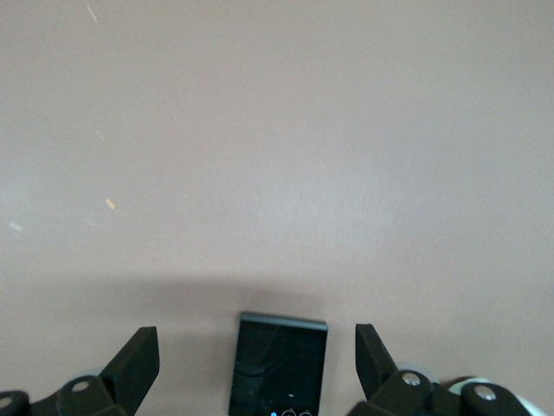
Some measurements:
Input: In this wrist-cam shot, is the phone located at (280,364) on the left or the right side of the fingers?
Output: right
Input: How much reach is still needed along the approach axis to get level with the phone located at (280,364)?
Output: 0.098 metres
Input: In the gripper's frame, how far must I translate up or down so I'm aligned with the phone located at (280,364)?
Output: down 0.078 metres
